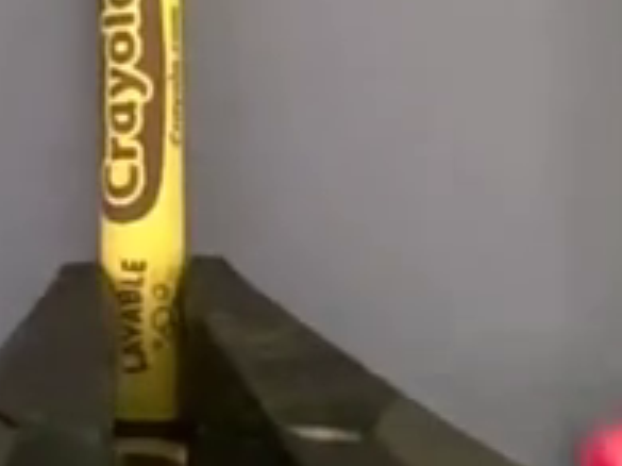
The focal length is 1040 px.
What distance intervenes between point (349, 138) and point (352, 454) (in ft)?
0.179

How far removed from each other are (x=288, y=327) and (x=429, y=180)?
0.037 metres

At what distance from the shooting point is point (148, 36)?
0.103 metres

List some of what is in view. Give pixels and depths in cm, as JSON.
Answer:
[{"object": "yellow-green crayon", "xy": [135, 157], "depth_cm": 10.3}]

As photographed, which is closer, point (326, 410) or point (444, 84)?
point (326, 410)

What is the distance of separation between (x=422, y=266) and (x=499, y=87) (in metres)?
0.021

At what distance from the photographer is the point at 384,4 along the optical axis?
0.392ft

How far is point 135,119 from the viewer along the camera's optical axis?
103 millimetres

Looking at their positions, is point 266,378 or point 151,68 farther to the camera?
point 151,68

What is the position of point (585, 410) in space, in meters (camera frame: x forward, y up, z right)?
(0.126, -0.019, 0.029)

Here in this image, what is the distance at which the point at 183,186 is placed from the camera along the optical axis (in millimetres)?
115

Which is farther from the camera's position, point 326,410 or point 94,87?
point 94,87

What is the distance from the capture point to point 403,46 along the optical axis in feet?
0.394

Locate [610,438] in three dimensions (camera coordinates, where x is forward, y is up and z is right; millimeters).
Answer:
(119, -21, 29)

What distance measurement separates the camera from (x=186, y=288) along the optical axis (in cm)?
10.0

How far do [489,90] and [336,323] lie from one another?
0.031 m

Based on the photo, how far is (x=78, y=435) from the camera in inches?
2.70

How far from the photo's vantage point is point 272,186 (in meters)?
0.117
